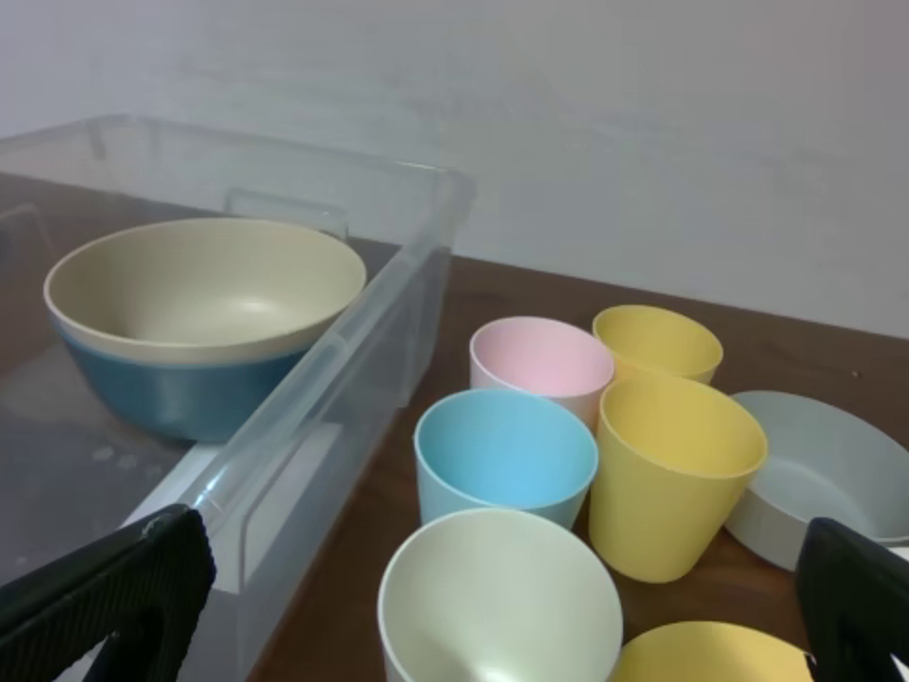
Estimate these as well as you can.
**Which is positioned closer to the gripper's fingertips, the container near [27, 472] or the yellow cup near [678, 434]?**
the yellow cup

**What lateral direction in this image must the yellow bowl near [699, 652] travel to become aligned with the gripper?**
left

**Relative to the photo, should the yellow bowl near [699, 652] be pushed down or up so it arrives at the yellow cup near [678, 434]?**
up

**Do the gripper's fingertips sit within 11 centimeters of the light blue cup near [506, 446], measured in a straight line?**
no

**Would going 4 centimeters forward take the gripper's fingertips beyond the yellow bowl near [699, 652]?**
no

